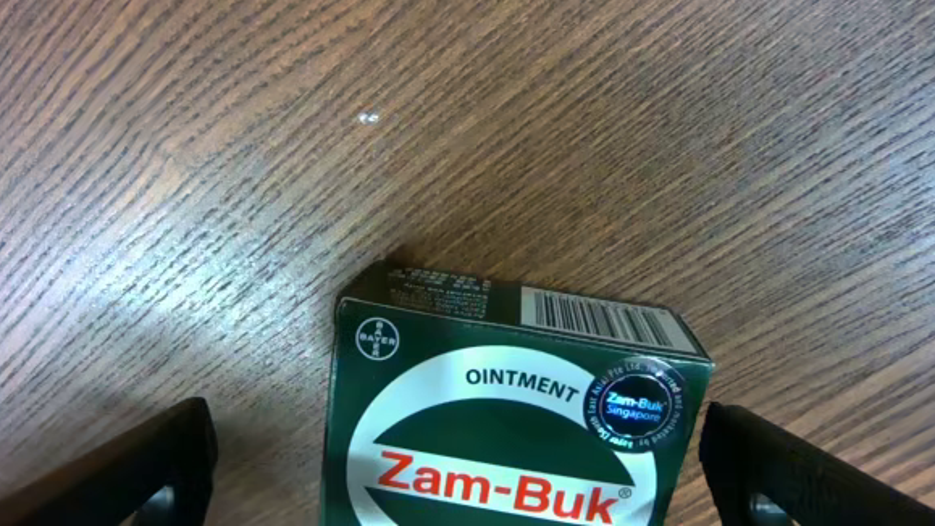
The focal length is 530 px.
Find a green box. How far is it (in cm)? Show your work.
Position in the image: (517, 389)
Edges: (329, 392), (693, 420)
Size in the image = sqrt((693 - 329)**2 + (420 - 392)**2) = 365 px
Real size ~ 6.4 cm
Depth = focal length * real size / size in the image = 530 * 6.4 / 365 = 9.3 cm
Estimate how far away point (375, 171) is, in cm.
11.3
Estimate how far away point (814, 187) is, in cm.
10.3
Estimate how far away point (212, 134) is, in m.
0.116
